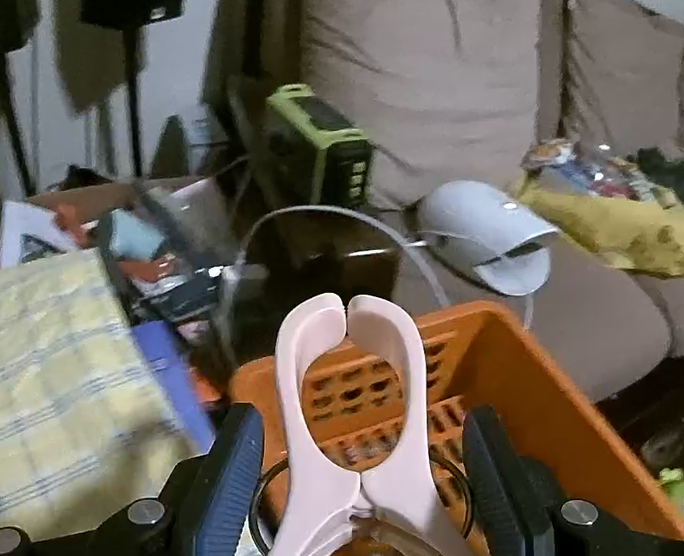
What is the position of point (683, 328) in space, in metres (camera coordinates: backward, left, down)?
(-0.762, -0.629, 0.092)

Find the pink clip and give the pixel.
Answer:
[357,471]

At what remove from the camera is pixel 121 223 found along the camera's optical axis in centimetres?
63.2

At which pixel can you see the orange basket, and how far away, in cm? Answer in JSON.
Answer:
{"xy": [534, 366], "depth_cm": 36.8}

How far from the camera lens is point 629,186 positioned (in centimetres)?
85.0

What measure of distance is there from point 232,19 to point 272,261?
627mm

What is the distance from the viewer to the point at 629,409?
1.047m

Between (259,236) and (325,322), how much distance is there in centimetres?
45.5

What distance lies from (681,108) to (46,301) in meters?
1.609

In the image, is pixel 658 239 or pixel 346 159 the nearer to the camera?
pixel 346 159

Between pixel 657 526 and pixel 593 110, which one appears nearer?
pixel 657 526

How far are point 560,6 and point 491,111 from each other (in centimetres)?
41.3

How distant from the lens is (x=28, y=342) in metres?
0.289

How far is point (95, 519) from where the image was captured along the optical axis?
0.208 meters

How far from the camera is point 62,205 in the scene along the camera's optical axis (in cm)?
64.4

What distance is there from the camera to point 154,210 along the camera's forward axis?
67.6 centimetres

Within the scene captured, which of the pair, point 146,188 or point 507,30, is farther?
point 507,30

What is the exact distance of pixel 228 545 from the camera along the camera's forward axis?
0.083 m

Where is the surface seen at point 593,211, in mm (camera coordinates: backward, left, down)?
(-812, -451, -122)
